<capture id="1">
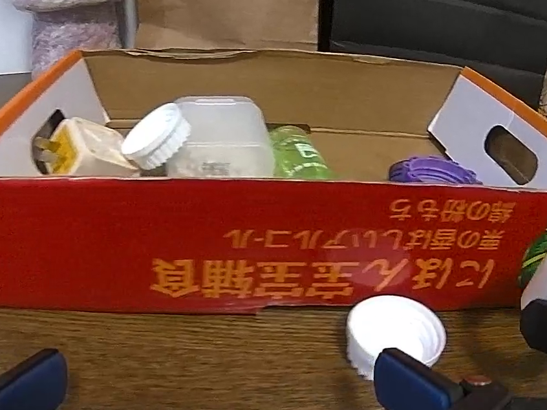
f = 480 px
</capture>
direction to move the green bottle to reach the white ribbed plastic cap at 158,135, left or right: left
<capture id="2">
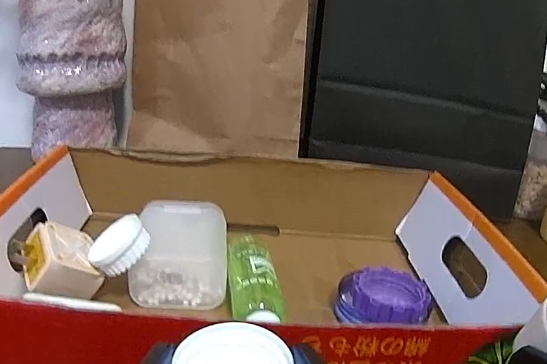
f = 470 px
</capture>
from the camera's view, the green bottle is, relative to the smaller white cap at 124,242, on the right.
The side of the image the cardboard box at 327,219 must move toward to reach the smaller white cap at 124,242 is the left.
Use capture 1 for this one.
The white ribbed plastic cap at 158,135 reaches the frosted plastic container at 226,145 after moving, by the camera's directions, 37 millimetres right, 1 millimetre down and 23 millimetres forward.
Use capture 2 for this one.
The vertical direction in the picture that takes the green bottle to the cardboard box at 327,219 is up.
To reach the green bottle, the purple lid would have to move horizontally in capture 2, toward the left.
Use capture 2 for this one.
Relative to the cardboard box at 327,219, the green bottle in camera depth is closer.
